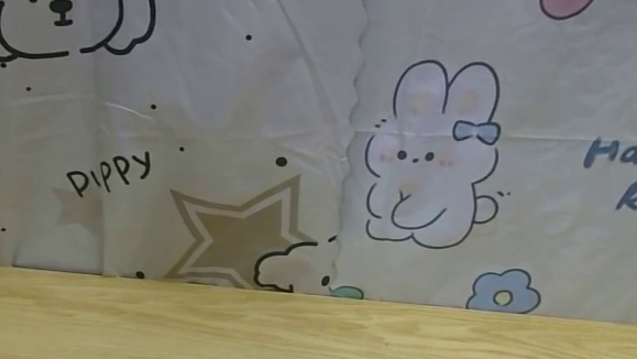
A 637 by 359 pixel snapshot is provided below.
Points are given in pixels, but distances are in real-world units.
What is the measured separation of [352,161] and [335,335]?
0.239 meters

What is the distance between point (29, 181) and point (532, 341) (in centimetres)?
68.9

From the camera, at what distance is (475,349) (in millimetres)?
670

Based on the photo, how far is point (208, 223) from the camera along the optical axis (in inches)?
26.89

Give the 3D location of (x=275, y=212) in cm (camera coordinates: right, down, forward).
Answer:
(-5.4, 4.6, 68.0)

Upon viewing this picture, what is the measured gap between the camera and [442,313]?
734 millimetres

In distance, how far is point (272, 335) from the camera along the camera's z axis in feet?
2.147

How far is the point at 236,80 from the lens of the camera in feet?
1.963

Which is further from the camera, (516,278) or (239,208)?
(516,278)

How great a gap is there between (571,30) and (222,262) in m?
0.489

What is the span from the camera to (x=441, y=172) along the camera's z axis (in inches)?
27.00

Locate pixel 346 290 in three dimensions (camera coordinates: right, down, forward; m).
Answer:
(0.039, 0.168, 0.739)

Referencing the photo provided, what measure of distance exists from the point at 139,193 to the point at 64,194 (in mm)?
117

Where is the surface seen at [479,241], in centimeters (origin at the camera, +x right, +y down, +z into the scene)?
(20.2, 8.9, 72.0)

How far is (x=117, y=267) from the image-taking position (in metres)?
0.714

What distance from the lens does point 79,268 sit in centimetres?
71.3

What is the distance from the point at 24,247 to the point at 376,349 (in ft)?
1.644

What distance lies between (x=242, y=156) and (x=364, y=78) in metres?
0.166

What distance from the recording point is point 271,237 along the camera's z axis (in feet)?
2.284
